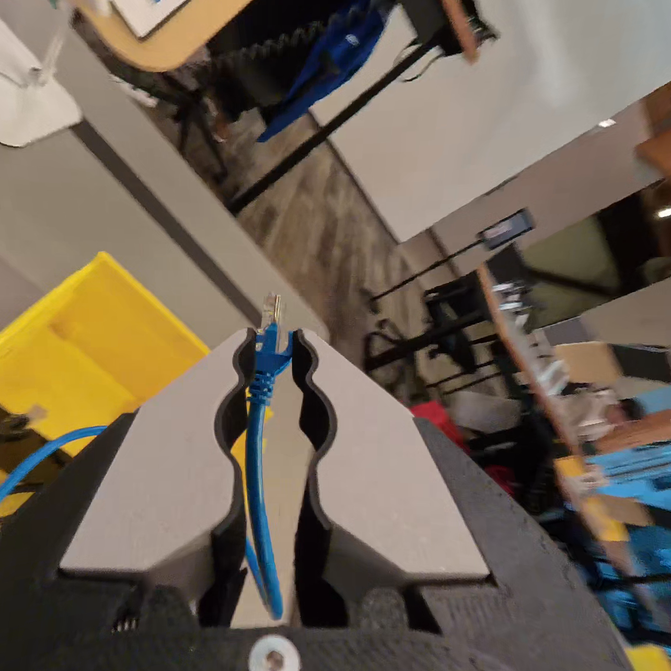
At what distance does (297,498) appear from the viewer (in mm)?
548

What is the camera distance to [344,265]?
342.6 cm

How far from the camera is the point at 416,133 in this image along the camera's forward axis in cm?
450.5

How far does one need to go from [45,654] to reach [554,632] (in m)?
0.067

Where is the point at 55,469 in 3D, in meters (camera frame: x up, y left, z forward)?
(-0.088, 0.185, 0.244)

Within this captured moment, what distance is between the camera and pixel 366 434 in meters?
0.090

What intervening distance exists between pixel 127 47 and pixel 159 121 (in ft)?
6.124

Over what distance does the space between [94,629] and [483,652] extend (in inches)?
2.01

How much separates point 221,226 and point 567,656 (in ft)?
2.380

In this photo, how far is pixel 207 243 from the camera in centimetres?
64.3

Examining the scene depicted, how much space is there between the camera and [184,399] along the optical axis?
0.307ft

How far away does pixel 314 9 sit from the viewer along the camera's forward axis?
1.720m

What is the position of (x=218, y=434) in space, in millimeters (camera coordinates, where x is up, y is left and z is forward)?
(-21, 25, 85)

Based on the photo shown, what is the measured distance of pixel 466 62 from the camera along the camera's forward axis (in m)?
4.143

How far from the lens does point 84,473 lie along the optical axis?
7.1cm

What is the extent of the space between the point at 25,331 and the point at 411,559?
30.5 centimetres

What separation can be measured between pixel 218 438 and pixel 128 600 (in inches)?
1.40

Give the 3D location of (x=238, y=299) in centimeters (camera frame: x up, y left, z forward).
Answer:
(5.4, 15.6, 64.9)
